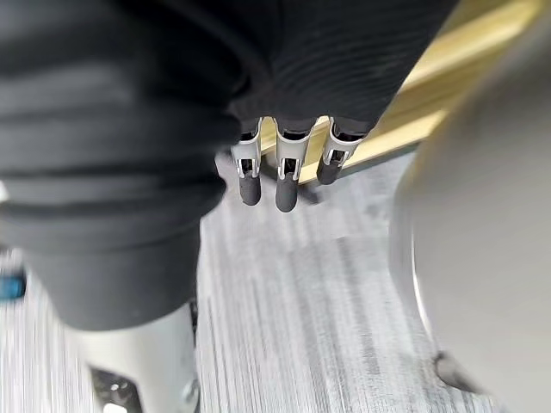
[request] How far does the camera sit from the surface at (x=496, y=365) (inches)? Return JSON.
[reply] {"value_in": 3.8}
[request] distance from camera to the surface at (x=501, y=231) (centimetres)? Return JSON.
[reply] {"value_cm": 9.1}
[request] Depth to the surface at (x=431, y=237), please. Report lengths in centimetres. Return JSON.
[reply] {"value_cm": 11.5}
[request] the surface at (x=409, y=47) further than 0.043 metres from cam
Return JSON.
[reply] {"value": true}
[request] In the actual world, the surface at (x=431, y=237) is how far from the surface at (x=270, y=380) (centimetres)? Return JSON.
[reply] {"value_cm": 61.1}
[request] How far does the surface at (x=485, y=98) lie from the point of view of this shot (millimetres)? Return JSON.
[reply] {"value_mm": 99}
